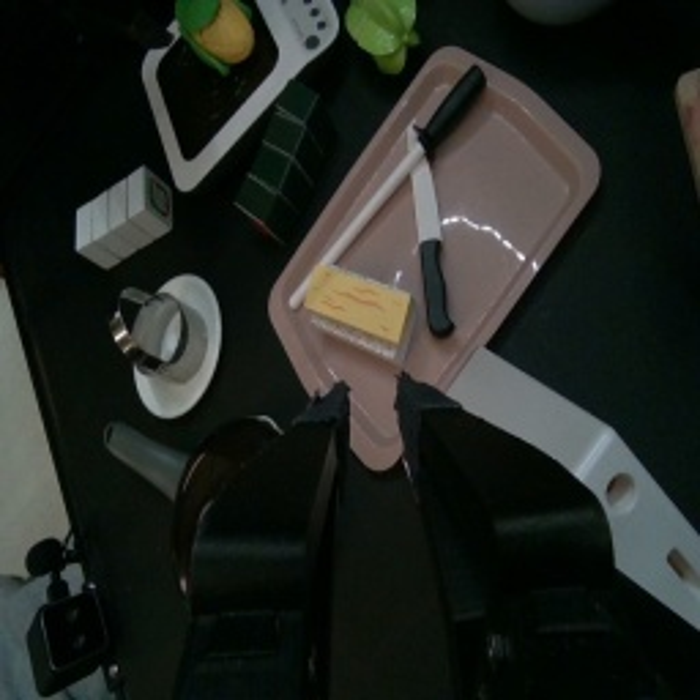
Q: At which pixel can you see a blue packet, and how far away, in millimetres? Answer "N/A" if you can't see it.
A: N/A
Q: What's the 3D distance point (x=58, y=406) to point (x=283, y=408)? (Unit: millimetres)
A: approx. 286 mm
Q: Distance of the pink cutting board near (x=463, y=222) relative to point (x=556, y=375)? (Unit: millimetres)
Answer "N/A" if you can't see it.
A: approx. 105 mm
Q: Where in the image do you see a knife, and how far from the camera (in millimetres)? Answer "N/A" if you can't see it.
A: (x=430, y=206), 321 mm
Q: Is the separation between point (x=490, y=348) and the camera under 200 mm?
A: no
Q: Estimate the camera's range to the butter block near (x=356, y=304). (Unit: millimetres)
Answer "N/A" if you can't see it.
A: approx. 304 mm
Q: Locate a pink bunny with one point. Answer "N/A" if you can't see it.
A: N/A
